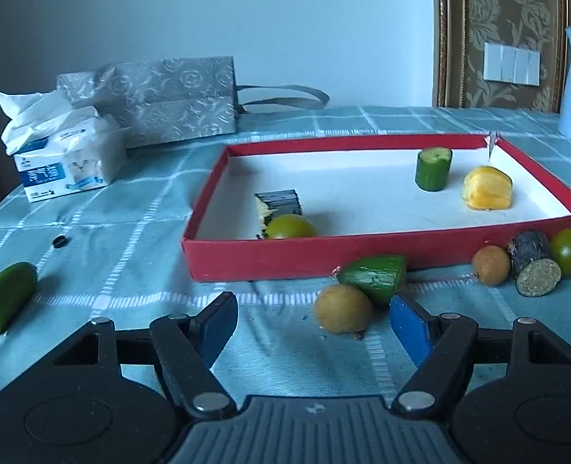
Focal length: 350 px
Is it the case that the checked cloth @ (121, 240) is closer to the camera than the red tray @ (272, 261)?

No

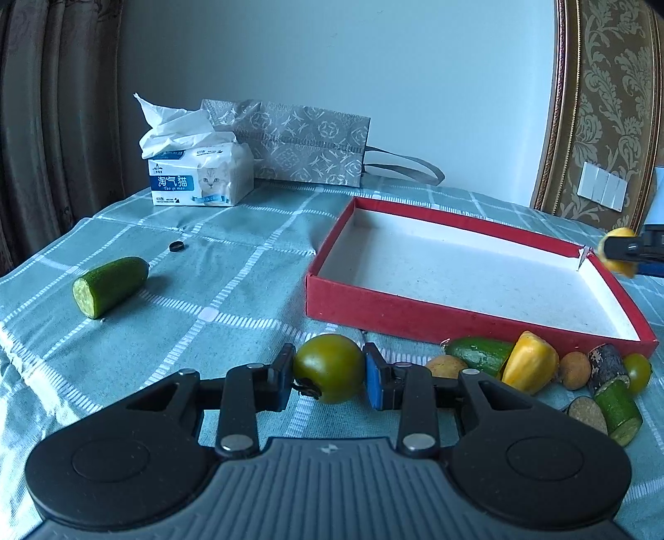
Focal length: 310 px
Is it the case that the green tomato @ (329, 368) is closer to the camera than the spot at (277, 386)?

No

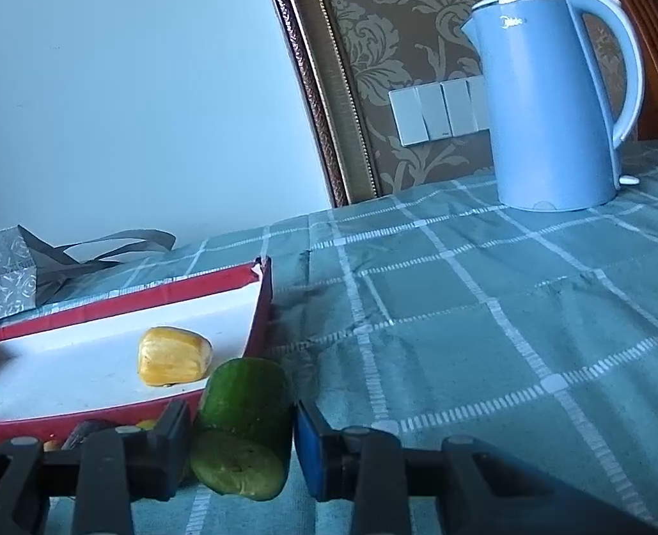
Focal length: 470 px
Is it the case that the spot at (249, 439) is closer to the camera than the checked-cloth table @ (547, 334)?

Yes

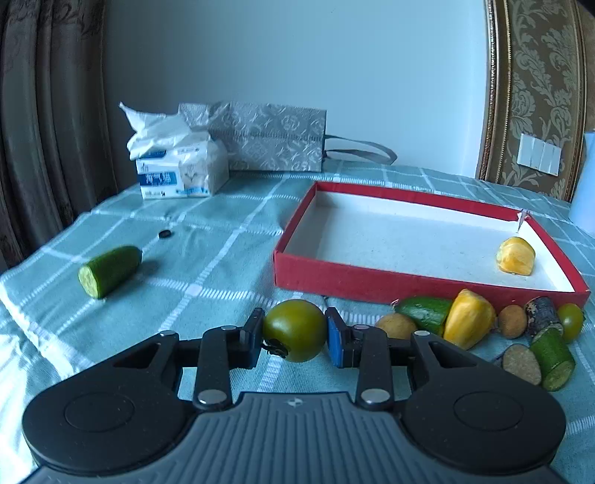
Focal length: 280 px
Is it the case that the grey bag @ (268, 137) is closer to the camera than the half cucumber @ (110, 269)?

No

